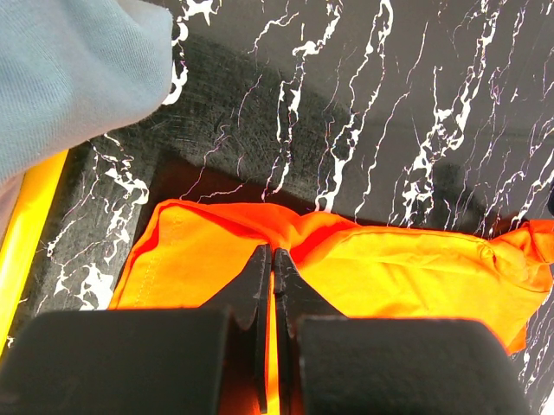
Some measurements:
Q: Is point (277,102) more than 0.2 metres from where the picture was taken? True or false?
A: True.
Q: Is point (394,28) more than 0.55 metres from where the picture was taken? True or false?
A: False.
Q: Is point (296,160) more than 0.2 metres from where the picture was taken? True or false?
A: True.
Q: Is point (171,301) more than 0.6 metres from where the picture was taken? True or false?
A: False.
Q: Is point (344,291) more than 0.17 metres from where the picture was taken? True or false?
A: True.
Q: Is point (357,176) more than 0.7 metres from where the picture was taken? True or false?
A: False.
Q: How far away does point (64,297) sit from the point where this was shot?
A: Approximately 0.220 metres.
